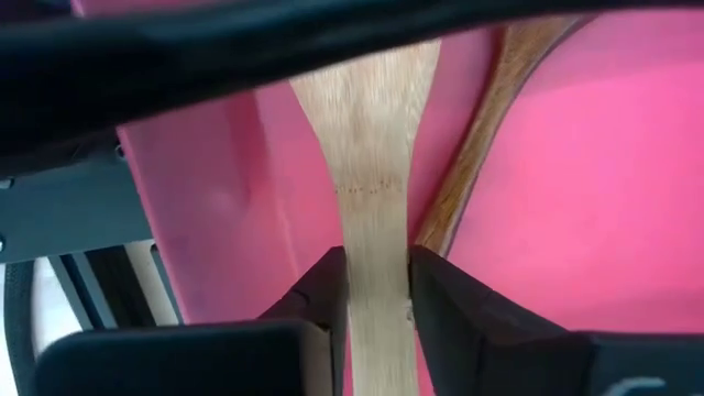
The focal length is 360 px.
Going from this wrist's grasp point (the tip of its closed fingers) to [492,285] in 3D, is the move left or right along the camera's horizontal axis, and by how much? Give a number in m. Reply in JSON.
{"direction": "right", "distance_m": 0.049}

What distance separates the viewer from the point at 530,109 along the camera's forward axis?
0.430 ft

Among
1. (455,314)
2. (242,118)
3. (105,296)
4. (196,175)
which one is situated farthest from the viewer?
(105,296)

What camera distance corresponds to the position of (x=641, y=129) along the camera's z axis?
0.128 m

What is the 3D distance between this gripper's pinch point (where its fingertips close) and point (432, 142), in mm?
54

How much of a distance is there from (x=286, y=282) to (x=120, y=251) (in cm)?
8.4

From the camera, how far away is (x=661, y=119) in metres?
0.127

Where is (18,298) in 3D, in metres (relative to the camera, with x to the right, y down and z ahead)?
(-0.178, 0.051, 0.187)

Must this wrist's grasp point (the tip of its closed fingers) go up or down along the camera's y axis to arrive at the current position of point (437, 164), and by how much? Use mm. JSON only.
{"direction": "up", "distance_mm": 34}

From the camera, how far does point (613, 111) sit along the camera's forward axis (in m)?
0.128

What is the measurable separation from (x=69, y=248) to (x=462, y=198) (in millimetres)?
164

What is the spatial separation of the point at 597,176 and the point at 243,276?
13.8 cm

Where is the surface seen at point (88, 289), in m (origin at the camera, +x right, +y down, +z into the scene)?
(-0.119, 0.040, 0.159)

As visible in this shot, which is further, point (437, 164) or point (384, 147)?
point (437, 164)

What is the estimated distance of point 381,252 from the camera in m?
0.097

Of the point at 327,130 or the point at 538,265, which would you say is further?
the point at 538,265

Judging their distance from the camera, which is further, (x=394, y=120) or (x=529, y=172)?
(x=529, y=172)

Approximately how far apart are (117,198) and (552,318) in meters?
0.187

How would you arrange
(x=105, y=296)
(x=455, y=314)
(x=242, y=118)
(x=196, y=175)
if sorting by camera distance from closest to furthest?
(x=455, y=314) < (x=196, y=175) < (x=242, y=118) < (x=105, y=296)

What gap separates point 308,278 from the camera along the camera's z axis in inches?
3.19

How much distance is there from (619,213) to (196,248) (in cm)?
15.4

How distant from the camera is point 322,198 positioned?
14.9cm

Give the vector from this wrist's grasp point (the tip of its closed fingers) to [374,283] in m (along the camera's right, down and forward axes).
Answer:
(-0.004, 0.004, -0.011)

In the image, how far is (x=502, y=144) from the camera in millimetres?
136

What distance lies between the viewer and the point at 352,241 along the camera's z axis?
9.6 cm

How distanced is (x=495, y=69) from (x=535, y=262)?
3.12 inches

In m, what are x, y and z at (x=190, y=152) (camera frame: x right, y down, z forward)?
(-0.048, -0.014, 0.104)
